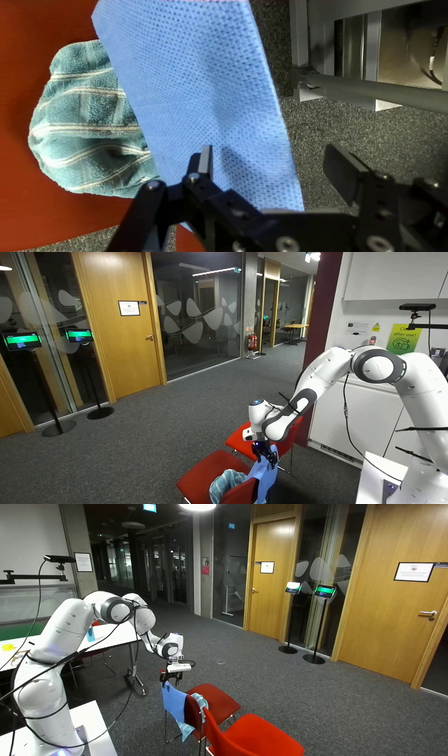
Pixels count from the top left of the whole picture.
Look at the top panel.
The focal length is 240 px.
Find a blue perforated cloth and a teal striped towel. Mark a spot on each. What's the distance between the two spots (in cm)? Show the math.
Blue perforated cloth: at (196, 88), depth ≈ 16.8 cm
Teal striped towel: at (84, 130), depth ≈ 35.5 cm
Offset in the image plane ≈ 18.7 cm
Depth offset = 35.5 - 16.8 = 18.7 cm
Distance = √(offset in the image plane² + depth offset²) = √(18.7² + 18.7²) = 26.4 cm
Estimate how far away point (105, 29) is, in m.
0.227
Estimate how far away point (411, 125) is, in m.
1.132
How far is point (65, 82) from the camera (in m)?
0.379
